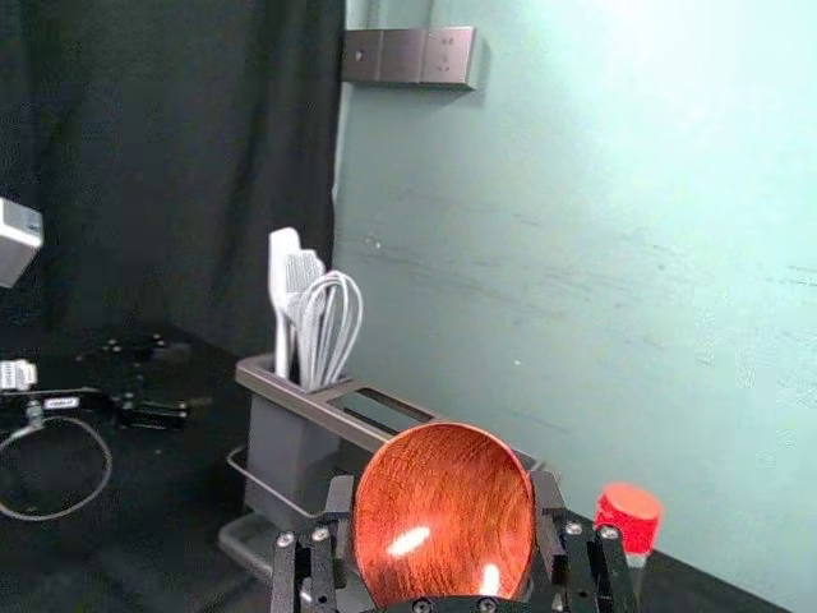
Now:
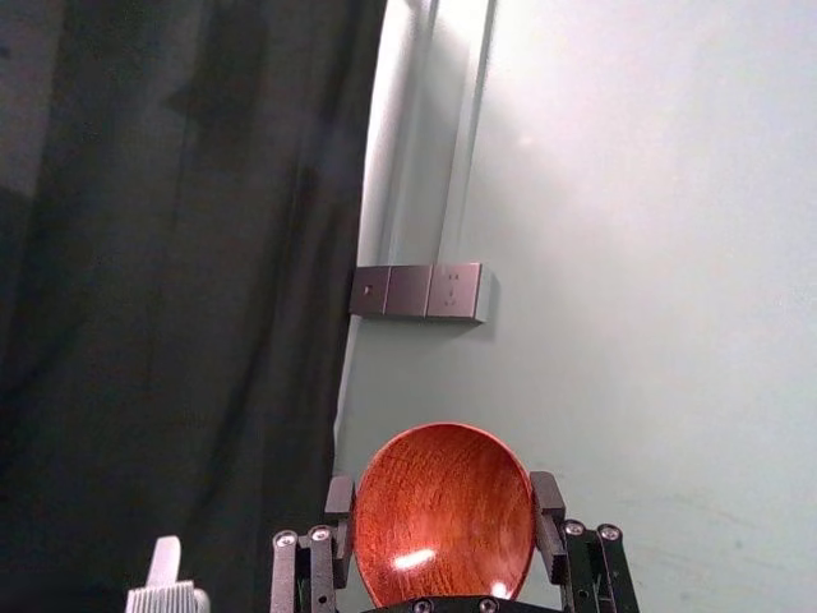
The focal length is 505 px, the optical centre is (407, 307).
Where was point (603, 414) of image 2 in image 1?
[574, 172]
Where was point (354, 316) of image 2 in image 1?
[346, 83]
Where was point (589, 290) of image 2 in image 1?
[575, 57]
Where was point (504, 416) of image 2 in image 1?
[489, 177]
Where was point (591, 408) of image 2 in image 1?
[565, 167]
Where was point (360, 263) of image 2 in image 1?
[350, 26]
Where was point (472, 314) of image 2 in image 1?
[465, 81]
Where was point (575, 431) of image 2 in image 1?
[549, 187]
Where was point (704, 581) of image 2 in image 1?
[632, 294]
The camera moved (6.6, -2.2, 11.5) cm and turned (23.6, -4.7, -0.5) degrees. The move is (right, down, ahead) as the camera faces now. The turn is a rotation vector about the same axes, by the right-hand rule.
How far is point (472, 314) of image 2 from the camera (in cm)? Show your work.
Same point in image 1: (465, 81)
Lens distortion: small
Corrected for the turn = (465, 81) rotated by (-23.6, 4.7, 0.5) degrees = (502, 302)
Shift in x = 502 − 472 = 30 px
Pixels from centre = 502 − 407 = 95 px
Depth = (focal length × move right − pixels from centre × move ahead) / shift = (505 × 6.6 − 95 × 11.5) / 30 = (3333 − 1092.5) / 30 = 2240.5 / 30 = 74.7 cm
